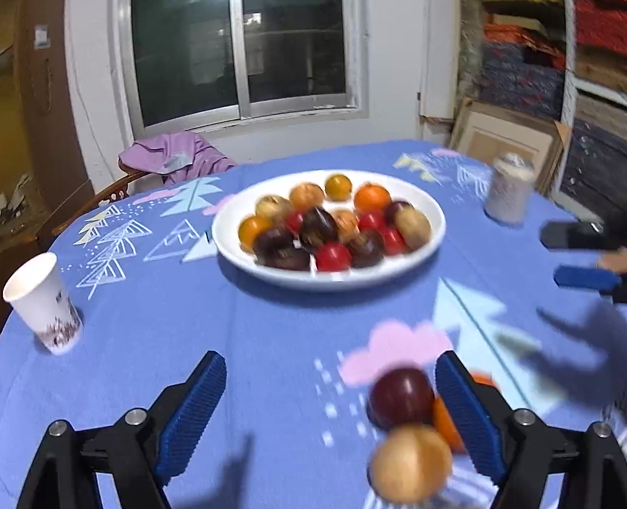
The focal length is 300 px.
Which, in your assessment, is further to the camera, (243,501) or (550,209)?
(550,209)

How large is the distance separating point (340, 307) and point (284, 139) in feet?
4.18

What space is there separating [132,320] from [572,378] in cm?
40.2

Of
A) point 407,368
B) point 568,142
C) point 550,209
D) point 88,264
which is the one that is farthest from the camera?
point 568,142

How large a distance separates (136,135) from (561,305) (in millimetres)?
1661

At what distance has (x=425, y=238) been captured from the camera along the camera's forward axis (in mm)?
275

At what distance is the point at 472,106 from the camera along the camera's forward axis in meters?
1.29

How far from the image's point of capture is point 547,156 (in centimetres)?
91.0

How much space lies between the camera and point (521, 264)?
290mm

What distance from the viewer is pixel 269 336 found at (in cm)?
23.6

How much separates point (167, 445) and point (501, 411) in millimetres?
93

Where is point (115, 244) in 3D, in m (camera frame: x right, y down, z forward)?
(-0.302, -0.021, 0.392)

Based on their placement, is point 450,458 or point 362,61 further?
point 362,61

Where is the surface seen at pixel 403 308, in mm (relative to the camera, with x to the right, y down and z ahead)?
(77, 46, 250)

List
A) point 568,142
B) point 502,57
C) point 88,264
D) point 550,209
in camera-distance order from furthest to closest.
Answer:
point 502,57 > point 568,142 > point 550,209 > point 88,264

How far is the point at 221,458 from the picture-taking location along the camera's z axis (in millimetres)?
152

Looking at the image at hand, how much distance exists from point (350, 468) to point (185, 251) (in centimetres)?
30.5

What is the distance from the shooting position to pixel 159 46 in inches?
41.97

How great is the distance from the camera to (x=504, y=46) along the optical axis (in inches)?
41.34

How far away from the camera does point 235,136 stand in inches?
51.53

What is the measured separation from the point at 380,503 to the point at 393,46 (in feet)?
5.38

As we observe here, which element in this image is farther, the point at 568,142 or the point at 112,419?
the point at 568,142

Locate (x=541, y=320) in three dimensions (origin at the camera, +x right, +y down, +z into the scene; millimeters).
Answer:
(210, 58, 218)
